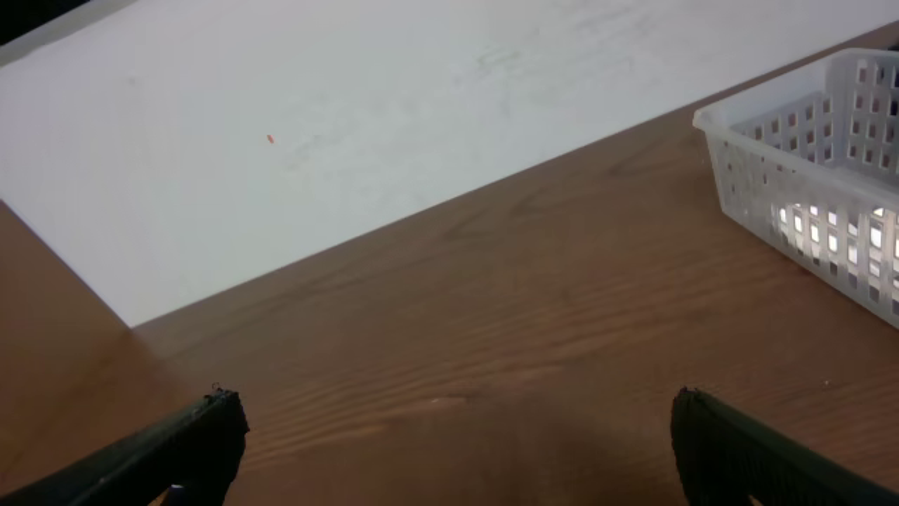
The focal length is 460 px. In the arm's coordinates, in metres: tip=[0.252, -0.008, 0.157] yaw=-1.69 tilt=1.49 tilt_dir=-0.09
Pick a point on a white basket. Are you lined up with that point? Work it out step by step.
White basket: at (804, 131)
Spot straight below the gripper: below the image
Offset right in the image: about 0.250 m
Offset up in the image: about 0.292 m
Image right, in the arm's axes = (cos(yaw), sin(yaw)) = (cos(-1.69), sin(-1.69)) = (-0.119, -0.993)
Image up, in the arm's axes = (-sin(yaw), cos(yaw)) = (0.993, -0.119)
Move = offset right * image right + offset up * image up = 0.250 * (-0.119, -0.993) + 0.292 * (0.993, -0.119) = (0.260, -0.283) m
New position = tip + move = (0.252, -0.008) + (0.260, -0.283) = (0.512, -0.291) m
Length of the move = sqrt(0.260^2 + (-0.283)^2) = 0.384 m
Lined up (within 0.02 m)? 0.384 >= 0.02, so no
